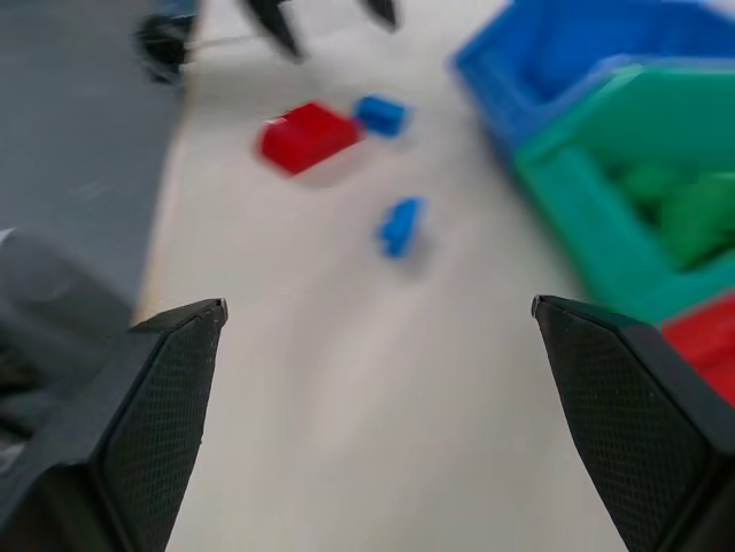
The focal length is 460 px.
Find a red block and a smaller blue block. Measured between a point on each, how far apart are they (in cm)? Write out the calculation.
Red block: pixel (306, 137), depth ≈ 25.9 cm
Smaller blue block: pixel (400, 224), depth ≈ 21.9 cm
Offset in the image plane ≈ 7.4 cm
Depth offset = 25.9 − 21.9 = 4.0 cm
Distance = √(offset in the image plane² + depth offset²) = √(7.4² + 4.0²) = 8.4 cm
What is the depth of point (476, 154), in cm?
29.5
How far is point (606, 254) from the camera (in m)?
0.19
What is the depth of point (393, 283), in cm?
21.2
